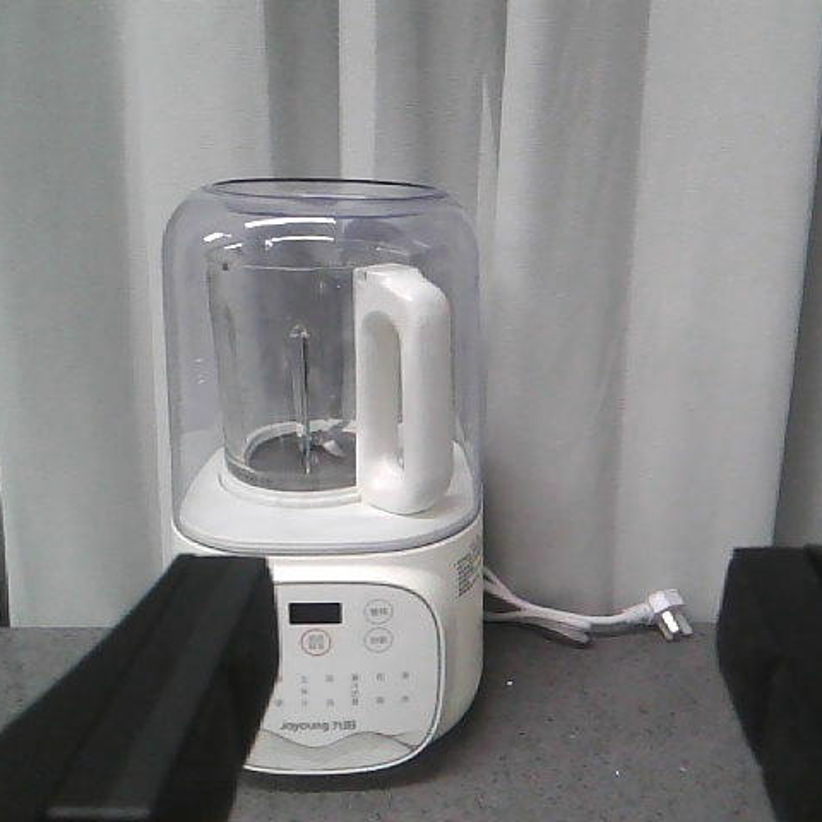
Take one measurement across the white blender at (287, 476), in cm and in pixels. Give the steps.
Real size: about 20.5 cm
Edges: (171, 478), (479, 474)
Size in pixels = sqrt((479 - 171)^2 + (478 - 474)^2) = 308 px
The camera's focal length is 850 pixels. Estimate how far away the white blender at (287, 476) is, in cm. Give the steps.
Distance = focal length * real size / size in pixels = 850 * 20.5 / 308 = 56.6 cm
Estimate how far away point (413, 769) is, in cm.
55.9
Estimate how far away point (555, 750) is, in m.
0.578
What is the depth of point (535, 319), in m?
0.657
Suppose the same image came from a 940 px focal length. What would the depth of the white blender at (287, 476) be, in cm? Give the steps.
Distance = focal length * real size / size in pixels = 940 * 20.5 / 308 = 62.6 cm
